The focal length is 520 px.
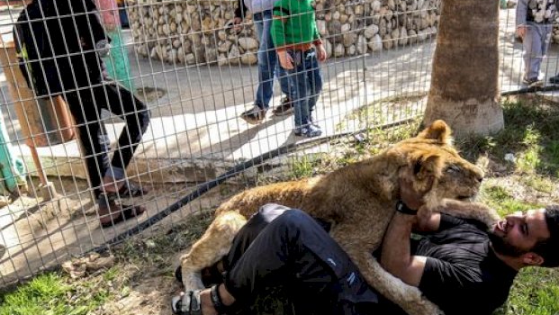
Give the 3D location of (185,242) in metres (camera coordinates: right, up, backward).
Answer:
(-0.77, -0.70, -4.36)

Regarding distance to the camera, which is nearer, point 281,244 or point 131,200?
point 281,244

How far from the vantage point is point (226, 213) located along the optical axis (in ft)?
11.8

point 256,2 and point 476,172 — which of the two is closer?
point 476,172

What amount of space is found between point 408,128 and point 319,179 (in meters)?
2.62

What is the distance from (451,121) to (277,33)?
2.02 m

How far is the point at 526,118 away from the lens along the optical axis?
5.88m

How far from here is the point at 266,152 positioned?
529cm

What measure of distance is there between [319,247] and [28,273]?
251 centimetres

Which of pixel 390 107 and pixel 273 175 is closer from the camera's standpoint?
pixel 273 175

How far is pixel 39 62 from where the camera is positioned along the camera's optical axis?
3.94m

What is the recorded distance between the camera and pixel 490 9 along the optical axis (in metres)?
4.99

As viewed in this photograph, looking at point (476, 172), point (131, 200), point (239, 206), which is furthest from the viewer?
point (131, 200)

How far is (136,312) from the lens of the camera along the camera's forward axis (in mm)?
3622

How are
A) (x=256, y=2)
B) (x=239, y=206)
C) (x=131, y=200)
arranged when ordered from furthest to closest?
1. (x=256, y=2)
2. (x=131, y=200)
3. (x=239, y=206)

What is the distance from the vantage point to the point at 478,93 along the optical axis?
528cm

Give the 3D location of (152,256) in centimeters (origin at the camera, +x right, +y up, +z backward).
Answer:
(-101, -78, -421)

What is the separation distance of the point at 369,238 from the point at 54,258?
2.67m

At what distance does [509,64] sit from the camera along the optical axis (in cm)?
836

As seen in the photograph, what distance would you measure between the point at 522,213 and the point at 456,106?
98.3 inches

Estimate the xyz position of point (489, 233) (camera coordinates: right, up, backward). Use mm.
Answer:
(1300, -471, -3191)

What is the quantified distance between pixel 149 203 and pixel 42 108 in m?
1.75

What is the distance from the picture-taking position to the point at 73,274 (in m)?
4.03
